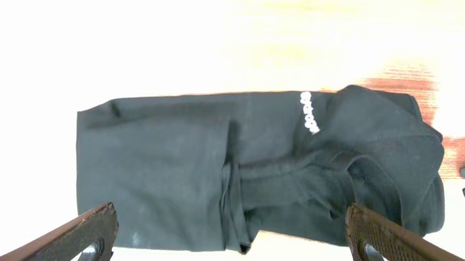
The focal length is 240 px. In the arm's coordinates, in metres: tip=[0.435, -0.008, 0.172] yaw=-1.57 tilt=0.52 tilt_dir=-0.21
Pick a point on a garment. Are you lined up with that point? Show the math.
Garment: at (212, 167)
Spot straight below the gripper: (214, 170)
Error right in the picture: about -0.002 m
Error up in the picture: about 0.003 m
Picture right, in the arm's axes = (cos(yaw), sin(yaw)) = (cos(-1.57), sin(-1.57)) = (0.001, -1.000)
Picture up, in the arm's axes = (-sin(yaw), cos(yaw)) = (1.000, 0.001)
Move = error right * picture right + error up * picture up = -0.002 * (0.001, -1.000) + 0.003 * (1.000, 0.001) = (0.003, 0.002) m
New position = tip + move = (0.435, -0.008) + (0.003, 0.002) = (0.438, -0.006) m
Distance to move = sqrt(0.003^2 + 0.002^2) = 0.004 m
Lined up (within 0.02 m)? 0.004 < 0.02, so yes
